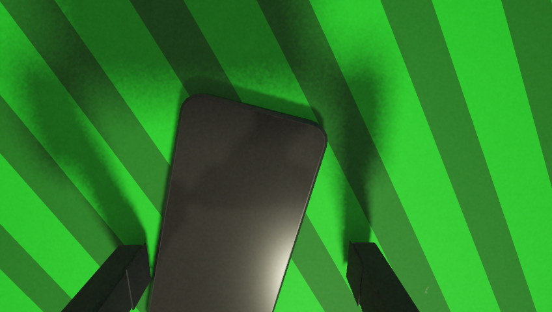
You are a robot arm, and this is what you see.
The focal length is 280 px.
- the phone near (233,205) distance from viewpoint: 0.140 metres
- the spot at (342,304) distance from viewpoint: 0.170 metres
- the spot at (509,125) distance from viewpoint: 0.141 metres
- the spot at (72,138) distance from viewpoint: 0.136 metres
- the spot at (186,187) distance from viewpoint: 0.136 metres
